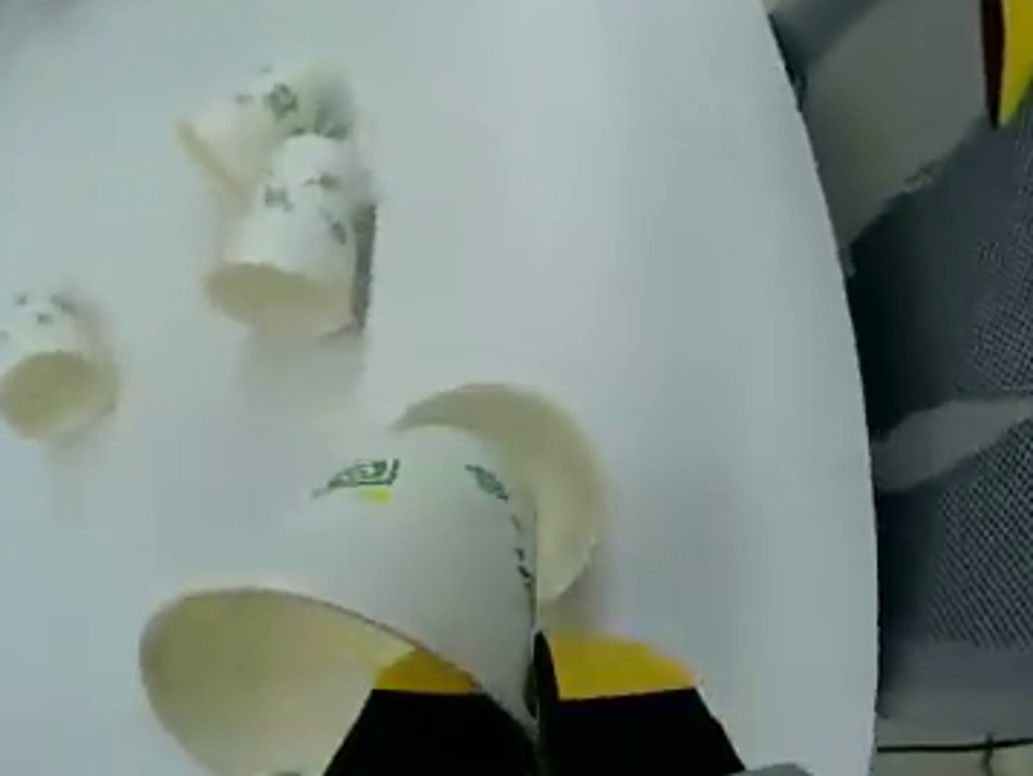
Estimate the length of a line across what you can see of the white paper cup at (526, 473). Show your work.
Real size ≈ 6.2 cm
Edge pixels: (457, 386), (591, 553)
Apparent size = sqrt((591 - 457)^2 + (553 - 386)^2) = 214 px
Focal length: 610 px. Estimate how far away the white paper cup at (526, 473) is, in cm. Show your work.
Depth = focal length * real size / apparent size = 610 * 6.2 / 214 = 17.7 cm
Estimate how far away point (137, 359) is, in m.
0.31
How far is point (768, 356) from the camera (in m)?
0.28
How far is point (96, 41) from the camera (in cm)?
43.1
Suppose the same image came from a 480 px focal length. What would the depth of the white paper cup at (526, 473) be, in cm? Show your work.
Depth = focal length * real size / apparent size = 480 * 6.2 / 214 = 13.9 cm
